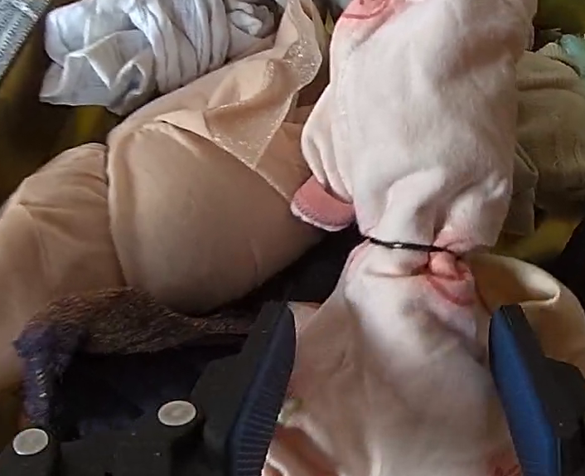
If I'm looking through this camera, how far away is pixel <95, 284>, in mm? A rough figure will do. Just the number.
122
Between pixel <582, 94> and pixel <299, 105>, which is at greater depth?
pixel <582, 94>
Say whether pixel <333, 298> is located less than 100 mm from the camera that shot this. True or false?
false
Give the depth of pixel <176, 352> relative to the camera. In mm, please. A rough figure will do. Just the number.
134
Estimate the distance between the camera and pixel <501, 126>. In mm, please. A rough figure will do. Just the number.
121
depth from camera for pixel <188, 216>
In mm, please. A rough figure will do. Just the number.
140
